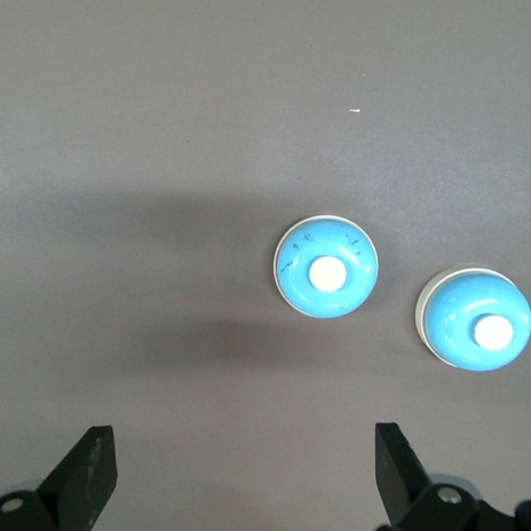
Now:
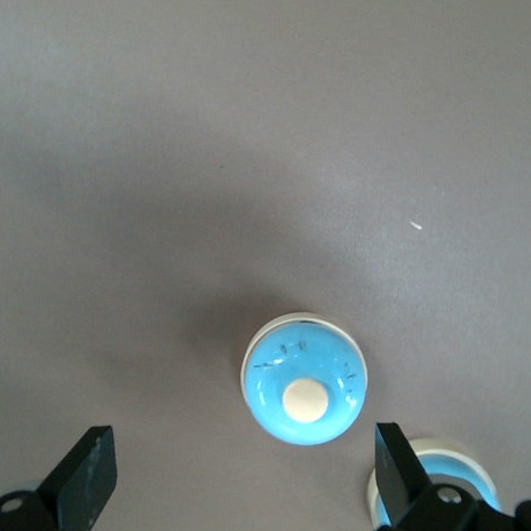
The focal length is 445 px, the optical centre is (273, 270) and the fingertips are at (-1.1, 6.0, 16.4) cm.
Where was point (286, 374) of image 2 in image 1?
[305, 263]
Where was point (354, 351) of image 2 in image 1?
[349, 225]
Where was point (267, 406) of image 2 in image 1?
[303, 294]
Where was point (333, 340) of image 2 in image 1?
[329, 223]
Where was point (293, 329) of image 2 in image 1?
[297, 230]
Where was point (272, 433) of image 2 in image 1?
[318, 315]
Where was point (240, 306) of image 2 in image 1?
[253, 238]
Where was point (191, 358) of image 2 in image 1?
[236, 295]
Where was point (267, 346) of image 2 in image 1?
[283, 251]
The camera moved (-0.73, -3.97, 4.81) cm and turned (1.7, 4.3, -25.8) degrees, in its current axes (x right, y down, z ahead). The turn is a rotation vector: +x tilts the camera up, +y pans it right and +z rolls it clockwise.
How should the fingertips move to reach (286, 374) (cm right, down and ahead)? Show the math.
Same point in image 1: (305, 263)
Lens distortion: small
With the camera's turn undone = (305, 263) rotated by (-1.7, -4.3, 25.8) degrees = (270, 283)
Disparity in y = 283 - 374 = -91 px
Pixels from centre = 283 - 270 = 13 px
Depth = (focal length * move down - pixels from centre * move ahead) / disparity = (445 * (-3.97) - 13 * 4.81) / (-91) = (-1766.65 - 62.53) / (-91) = -1829.18 / (-91) = 20.1 cm
Right of the camera = (x - centre x) * depth / focal length = (286 - 273) * 20.1 / 445 = 0.6 cm
Down from the camera = (y - centre y) * depth / focal length = (374 - 270) * 20.1 / 445 = 4.7 cm
From the fingertips = (right, down, depth) - fingertips = (0.6, 4.7, 20.1) - (-1.1, 6.0, 16.4) = (1.7, -1.3, 3.7) cm
Is that point where the fingertips would close? no
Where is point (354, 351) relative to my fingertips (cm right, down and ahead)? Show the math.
Same point in image 1: (349, 225)
Lens distortion: small
With the camera's turn undone = (349, 225) rotated by (-1.7, -4.3, 25.8) degrees = (325, 268)
Disparity in y = 268 - 351 = -83 px
Pixels from centre = 268 - 270 = -2 px
Depth = (focal length * move down - pixels from centre * move ahead) / disparity = (445 * (-3.97) - (-2) * 4.81) / (-83) = (-1766.65 - (-9.62)) / (-83) = -1757.03 / (-83) = 21.2 cm
Right of the camera = (x - centre x) * depth / focal length = (354 - 273) * 21.2 / 445 = 3.9 cm
Down from the camera = (y - centre y) * depth / focal length = (351 - 270) * 21.2 / 445 = 3.9 cm
From the fingertips = (right, down, depth) - fingertips = (3.9, 3.9, 21.2) - (-1.1, 6.0, 16.4) = (5.0, -2.1, 4.8) cm
Is that point where the fingertips would close? no
